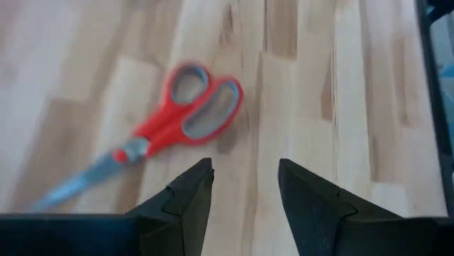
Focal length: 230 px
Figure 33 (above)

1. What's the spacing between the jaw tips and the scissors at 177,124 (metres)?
0.102 m
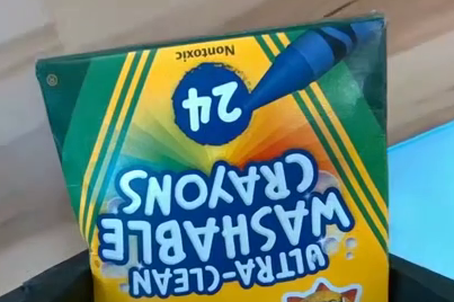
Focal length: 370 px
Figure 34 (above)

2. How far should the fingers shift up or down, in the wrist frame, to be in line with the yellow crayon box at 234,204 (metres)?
0.027 m up
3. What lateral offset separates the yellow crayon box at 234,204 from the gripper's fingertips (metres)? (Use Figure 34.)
0.004 m left
